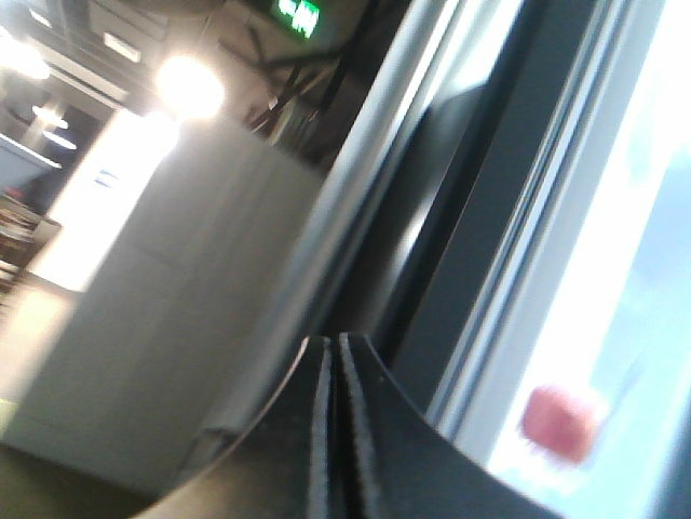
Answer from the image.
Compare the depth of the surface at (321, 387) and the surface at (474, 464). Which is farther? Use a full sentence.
Between the surface at (321, 387) and the surface at (474, 464), the object deeper in the scene is the surface at (321, 387).
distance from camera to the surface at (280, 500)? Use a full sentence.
The range from the camera to the surface at (280, 500) is 61 millimetres.
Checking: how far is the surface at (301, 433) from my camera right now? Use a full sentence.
The estimated depth of the surface at (301, 433) from the camera is 79 millimetres.
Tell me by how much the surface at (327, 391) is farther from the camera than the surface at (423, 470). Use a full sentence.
Relative to the camera, the surface at (327, 391) is deeper than the surface at (423, 470) by 24 millimetres.
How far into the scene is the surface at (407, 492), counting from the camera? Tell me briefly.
The surface at (407, 492) sits 63 millimetres from the camera.
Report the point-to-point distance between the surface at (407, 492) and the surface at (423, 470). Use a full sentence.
As the crow flies, the surface at (407, 492) to the surface at (423, 470) is 6 millimetres.
